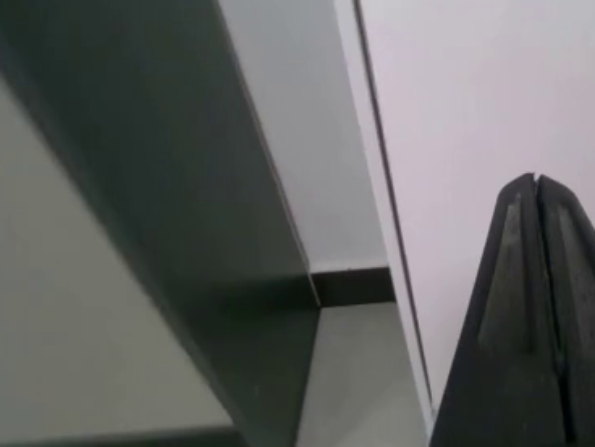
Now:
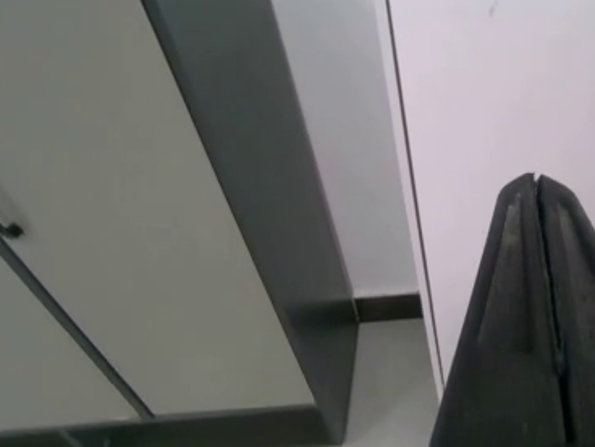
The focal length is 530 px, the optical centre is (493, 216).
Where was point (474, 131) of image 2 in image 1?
out of view
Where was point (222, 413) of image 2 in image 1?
[90, 439]
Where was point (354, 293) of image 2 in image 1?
[312, 268]
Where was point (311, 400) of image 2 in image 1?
[225, 419]
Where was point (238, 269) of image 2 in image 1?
[45, 188]
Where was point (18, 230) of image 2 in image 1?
out of view
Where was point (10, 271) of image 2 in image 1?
out of view
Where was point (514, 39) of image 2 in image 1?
out of view
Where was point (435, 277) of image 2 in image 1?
[411, 208]
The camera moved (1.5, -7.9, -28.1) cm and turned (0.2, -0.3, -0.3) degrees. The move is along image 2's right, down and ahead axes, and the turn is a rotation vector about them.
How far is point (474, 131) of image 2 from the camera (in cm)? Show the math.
Same point in image 1: out of view, so can't triangulate
Depth ≈ 52.1 cm
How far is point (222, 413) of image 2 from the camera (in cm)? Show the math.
Same point in image 1: (90, 439)
Lens distortion: small
Corrected for the turn = (90, 439) rotated by (-0.2, 0.3, 0.3) degrees = (93, 438)
Parallax in x = 93 - 222 = -129 px
Pixels from centre = 93 - 493 = -400 px
Depth = (focal length * move right - pixels from centre * move ahead) / parallax = (530 * 1.5 - (-400) * (-28.1)) / (-129) = (795 - 11240) / (-129) = -10445 / (-129) = 81.0 cm
